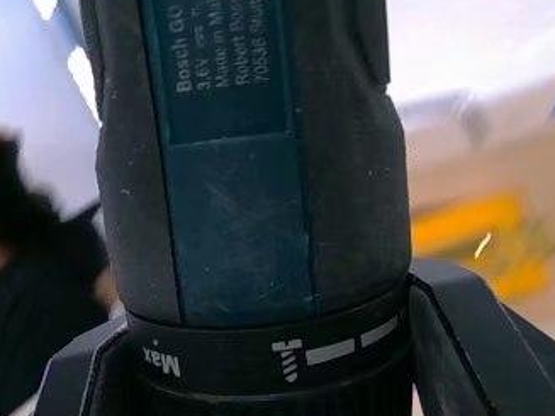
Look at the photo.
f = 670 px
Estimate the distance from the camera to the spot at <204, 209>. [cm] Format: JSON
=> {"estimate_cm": 7.2}
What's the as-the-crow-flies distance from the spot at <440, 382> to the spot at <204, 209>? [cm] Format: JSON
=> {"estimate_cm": 3.4}
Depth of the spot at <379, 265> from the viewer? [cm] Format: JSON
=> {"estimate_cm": 7.8}
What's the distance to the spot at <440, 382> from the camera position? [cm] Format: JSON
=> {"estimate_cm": 7.8}
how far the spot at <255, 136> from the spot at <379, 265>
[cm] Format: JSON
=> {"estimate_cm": 2.1}
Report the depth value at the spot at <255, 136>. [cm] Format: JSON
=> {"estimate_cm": 7.1}
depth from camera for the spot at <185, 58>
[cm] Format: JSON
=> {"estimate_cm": 7.0}
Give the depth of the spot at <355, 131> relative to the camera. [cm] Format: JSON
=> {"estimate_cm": 7.4}
